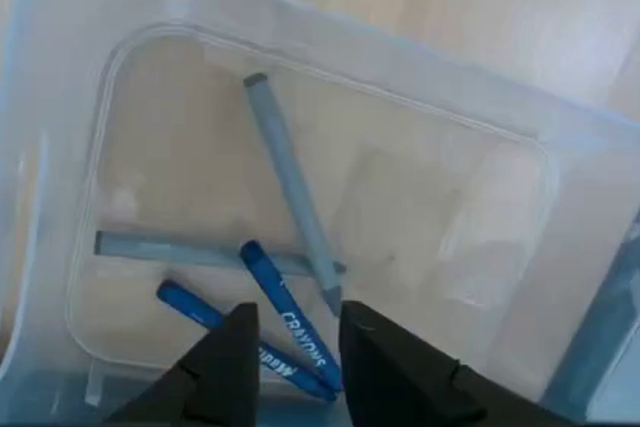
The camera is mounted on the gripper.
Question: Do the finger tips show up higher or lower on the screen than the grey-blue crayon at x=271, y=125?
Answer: Lower

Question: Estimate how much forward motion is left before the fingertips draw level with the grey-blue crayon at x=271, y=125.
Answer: Around 2.9in

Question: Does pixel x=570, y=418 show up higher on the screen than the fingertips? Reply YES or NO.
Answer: NO

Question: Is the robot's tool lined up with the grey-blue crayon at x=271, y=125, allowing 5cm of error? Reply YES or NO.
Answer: YES

